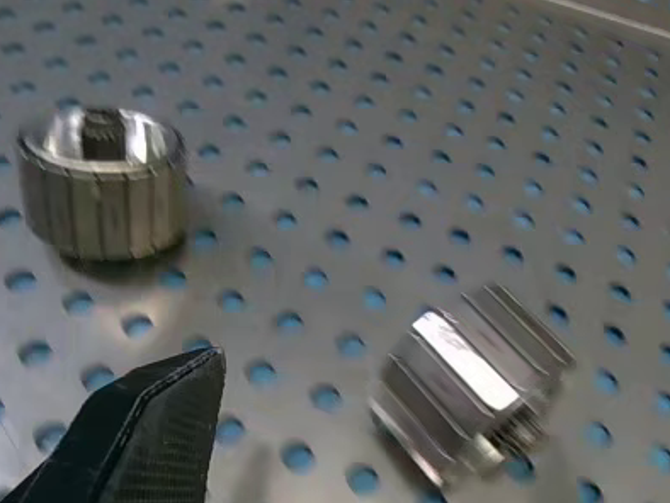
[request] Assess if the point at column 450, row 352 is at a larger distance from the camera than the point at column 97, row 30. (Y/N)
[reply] N
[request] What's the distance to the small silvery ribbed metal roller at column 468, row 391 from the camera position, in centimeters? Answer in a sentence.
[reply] Judging by eye, the small silvery ribbed metal roller at column 468, row 391 is 13.2 centimetres from the camera.
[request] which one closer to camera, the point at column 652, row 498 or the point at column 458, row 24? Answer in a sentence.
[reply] Looking at the point at column 652, row 498 and the point at column 458, row 24, what sits nearer the lens is the point at column 652, row 498.
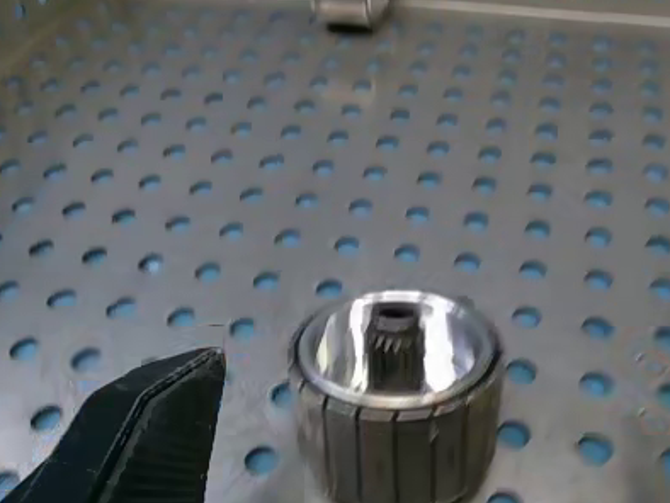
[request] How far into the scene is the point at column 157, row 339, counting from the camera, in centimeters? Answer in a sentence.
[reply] The camera sees the point at column 157, row 339 at a depth of 15.4 centimetres.
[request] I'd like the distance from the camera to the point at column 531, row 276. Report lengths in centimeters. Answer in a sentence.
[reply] The estimated depth of the point at column 531, row 276 from the camera is 16.2 centimetres.
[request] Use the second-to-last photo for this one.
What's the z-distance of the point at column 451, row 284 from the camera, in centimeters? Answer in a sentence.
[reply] Along the camera's viewing axis, the point at column 451, row 284 is 17.3 centimetres out.
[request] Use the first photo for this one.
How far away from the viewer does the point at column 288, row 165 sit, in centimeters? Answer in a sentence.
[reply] From the lens, the point at column 288, row 165 is about 19.6 centimetres away.
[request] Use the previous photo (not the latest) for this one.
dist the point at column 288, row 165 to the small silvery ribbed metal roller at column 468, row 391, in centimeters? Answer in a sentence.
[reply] Measured in 3D, the distance from the point at column 288, row 165 to the small silvery ribbed metal roller at column 468, row 391 is 9.2 centimetres.
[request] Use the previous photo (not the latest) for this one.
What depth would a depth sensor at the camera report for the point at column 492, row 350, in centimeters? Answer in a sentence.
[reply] The point at column 492, row 350 sits 13.8 centimetres from the camera.
